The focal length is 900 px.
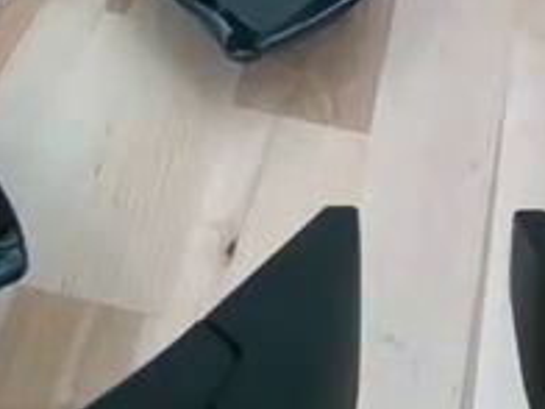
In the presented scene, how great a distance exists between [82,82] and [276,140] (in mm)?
67

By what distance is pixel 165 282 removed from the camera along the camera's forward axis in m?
0.27

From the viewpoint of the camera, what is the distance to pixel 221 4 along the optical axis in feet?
0.97

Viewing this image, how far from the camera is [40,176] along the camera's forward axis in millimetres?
285

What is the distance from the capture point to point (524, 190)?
289 mm

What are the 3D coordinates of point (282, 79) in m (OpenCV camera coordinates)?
(0.004, -0.043, 0.304)

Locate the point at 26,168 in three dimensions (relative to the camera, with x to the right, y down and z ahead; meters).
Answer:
(-0.075, -0.012, 0.285)

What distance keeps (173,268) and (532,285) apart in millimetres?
188

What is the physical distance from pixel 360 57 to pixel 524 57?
6.0cm

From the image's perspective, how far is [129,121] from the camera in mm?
294

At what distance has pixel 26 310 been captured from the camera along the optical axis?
0.27 meters

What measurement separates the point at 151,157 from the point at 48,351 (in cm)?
6.6

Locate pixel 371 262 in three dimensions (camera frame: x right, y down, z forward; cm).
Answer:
(3.1, 1.7, 27.7)

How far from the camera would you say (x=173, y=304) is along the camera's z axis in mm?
269

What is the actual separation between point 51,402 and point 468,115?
157 millimetres

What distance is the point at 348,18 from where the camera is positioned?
0.32 m

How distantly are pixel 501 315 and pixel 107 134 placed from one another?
135mm

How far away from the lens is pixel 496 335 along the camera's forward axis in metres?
0.27
